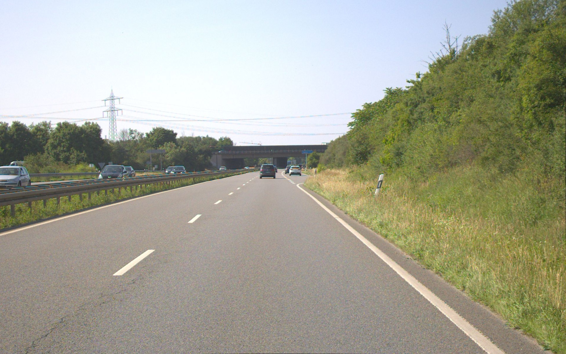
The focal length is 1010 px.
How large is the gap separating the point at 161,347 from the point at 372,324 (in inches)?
88.0

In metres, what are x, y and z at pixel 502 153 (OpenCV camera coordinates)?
(6.27, -0.57, 28.63)

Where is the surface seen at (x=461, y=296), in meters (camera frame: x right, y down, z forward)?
(2.04, 1.38, 11.41)

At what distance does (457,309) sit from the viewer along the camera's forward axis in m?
10.4

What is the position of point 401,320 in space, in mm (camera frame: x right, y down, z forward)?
(1160, 1400, 9716)

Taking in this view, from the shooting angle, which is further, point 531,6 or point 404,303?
point 531,6

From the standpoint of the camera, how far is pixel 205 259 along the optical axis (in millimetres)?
15627

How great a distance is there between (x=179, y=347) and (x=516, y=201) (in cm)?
1767

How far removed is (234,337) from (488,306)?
3.17m

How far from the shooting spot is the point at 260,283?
12445 millimetres

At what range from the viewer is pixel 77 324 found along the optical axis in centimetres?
934

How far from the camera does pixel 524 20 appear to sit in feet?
126

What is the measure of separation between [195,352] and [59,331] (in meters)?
1.66

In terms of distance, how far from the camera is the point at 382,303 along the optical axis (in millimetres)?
10862

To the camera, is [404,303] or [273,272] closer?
[404,303]

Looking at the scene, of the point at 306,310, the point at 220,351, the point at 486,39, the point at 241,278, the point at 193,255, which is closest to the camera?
the point at 220,351

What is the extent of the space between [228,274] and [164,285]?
155 cm

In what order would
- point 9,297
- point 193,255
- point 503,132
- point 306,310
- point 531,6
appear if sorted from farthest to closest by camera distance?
point 531,6
point 503,132
point 193,255
point 9,297
point 306,310

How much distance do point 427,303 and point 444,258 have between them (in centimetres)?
387

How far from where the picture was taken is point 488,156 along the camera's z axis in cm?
2877

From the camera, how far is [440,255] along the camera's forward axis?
48.1ft

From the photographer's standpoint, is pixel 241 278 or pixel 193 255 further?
pixel 193 255

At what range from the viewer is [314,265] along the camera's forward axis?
584 inches
